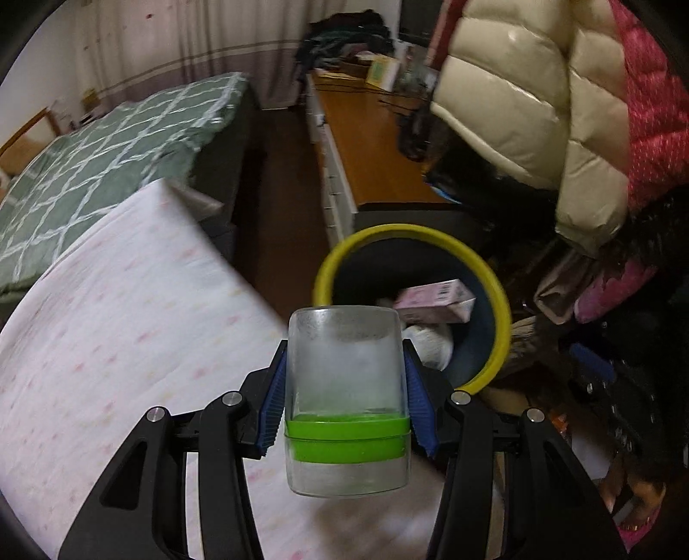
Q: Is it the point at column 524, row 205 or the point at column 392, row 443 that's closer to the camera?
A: the point at column 392, row 443
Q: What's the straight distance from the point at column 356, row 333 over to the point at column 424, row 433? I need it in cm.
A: around 4.4 cm
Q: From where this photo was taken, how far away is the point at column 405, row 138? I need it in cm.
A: around 73.0 cm
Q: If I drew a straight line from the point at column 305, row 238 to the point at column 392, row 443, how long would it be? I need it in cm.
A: around 129.9 cm
